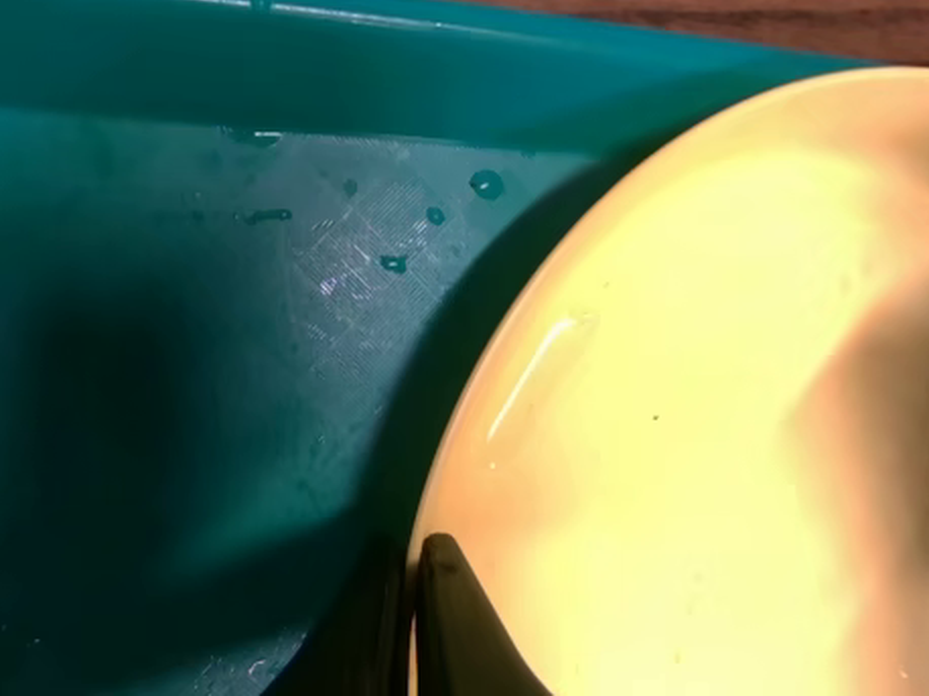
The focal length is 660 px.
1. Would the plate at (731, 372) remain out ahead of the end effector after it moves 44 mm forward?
nope
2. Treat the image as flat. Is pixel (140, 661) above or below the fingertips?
below
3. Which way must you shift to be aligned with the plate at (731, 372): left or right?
right
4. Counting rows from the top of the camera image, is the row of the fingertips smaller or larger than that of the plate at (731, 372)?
larger
